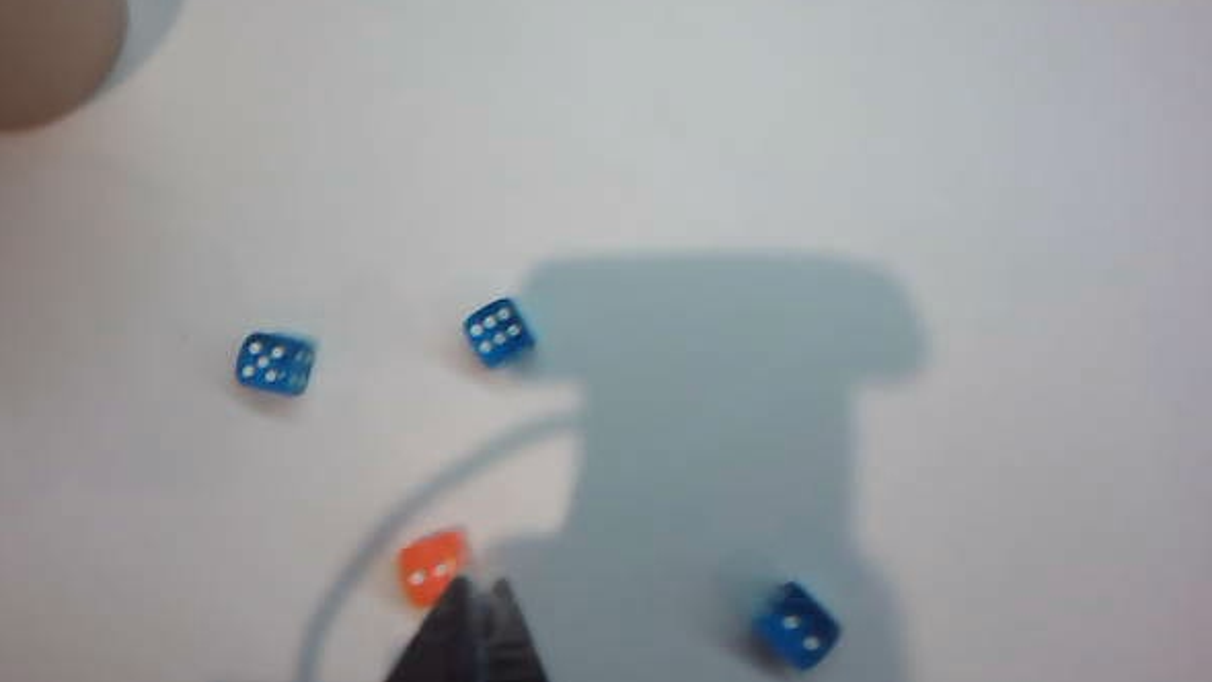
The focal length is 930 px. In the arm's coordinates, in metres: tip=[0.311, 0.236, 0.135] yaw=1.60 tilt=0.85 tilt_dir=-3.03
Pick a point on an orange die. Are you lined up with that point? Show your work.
Orange die: pixel (434, 559)
Spot straight below the gripper: (574, 540)
Error right in the picture ≈ -0.026 m
Error up in the picture ≈ -0.003 m
Picture right, in the arm's axes = (cos(yaw), sin(yaw)) = (cos(1.60), sin(1.60)) = (-0.029, 1.000)
Picture up, in the arm's axes = (-sin(yaw), cos(yaw)) = (-1.000, -0.029)
Move = error right × picture right + error up × picture up = -0.026 × (-0.029, 1.000) + (-0.003) × (-1.000, -0.029) = (0.004, -0.026) m
New position = tip + move = (0.311, 0.236) + (0.004, -0.026) = (0.315, 0.210) m
Length of the move = √(0.004² + (-0.026)²) = 0.026 m
Lined up (within 0.02 m)? 0.026 ≥ 0.02, so no
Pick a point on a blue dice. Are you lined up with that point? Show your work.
Blue dice: pixel (793, 629)
Spot straight below the gripper: (574, 540)
Error right in the picture ≈ 0.042 m
Error up in the picture ≈ -0.014 m
Picture right, in the arm's axes = (cos(yaw), sin(yaw)) = (cos(1.60), sin(1.60)) = (-0.029, 1.000)
Picture up, in the arm's axes = (-sin(yaw), cos(yaw)) = (-1.000, -0.029)
Move = error right × picture right + error up × picture up = 0.042 × (-0.029, 1.000) + (-0.014) × (-1.000, -0.029) = (0.013, 0.042) m
New position = tip + move = (0.311, 0.236) + (0.013, 0.042) = (0.324, 0.278) m
Length of the move = √(0.013² + 0.042²) = 0.044 m
Lined up (within 0.02 m)? 0.044 ≥ 0.02, so no
